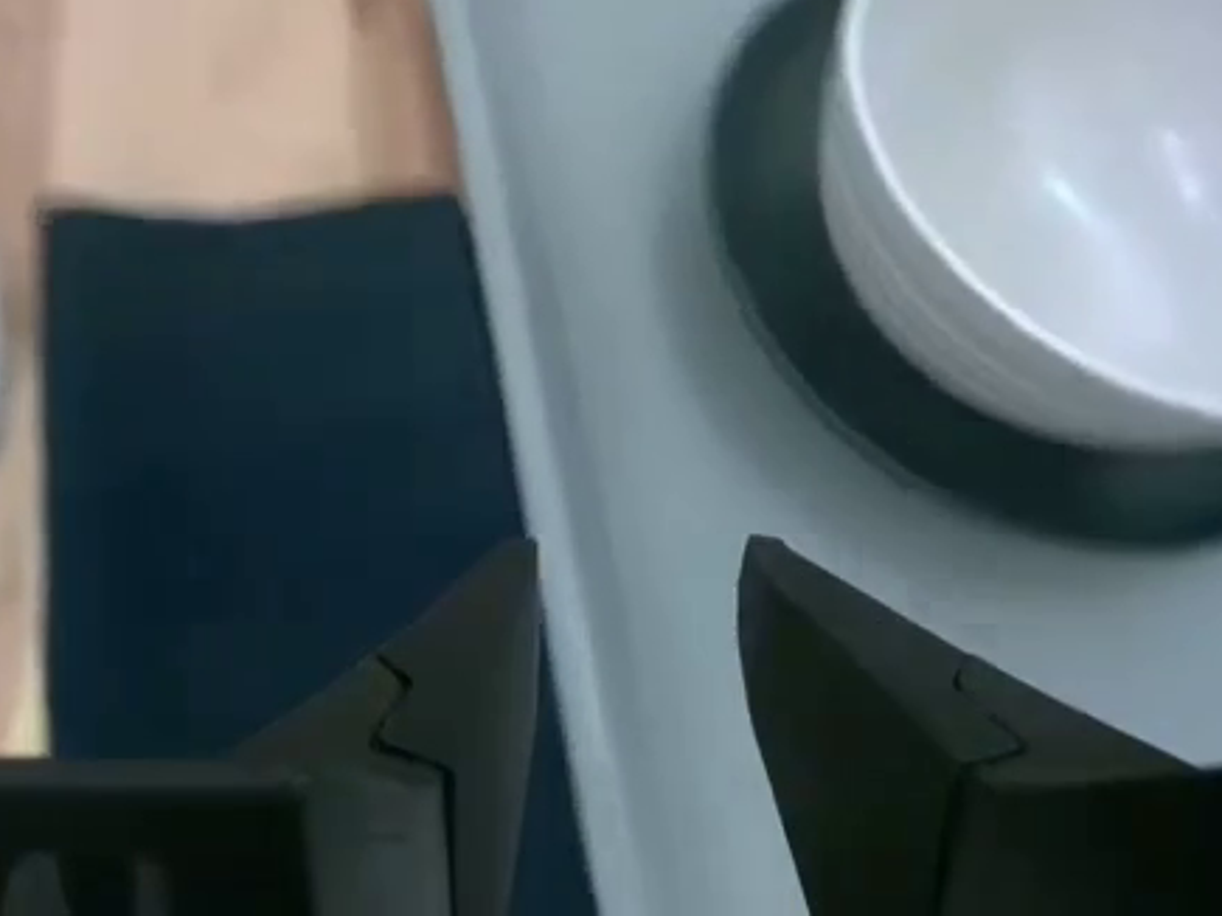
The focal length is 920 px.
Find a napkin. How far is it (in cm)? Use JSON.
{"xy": [240, 465], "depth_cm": 22.4}
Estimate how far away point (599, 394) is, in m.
0.25
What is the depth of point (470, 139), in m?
0.26
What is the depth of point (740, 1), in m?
0.31
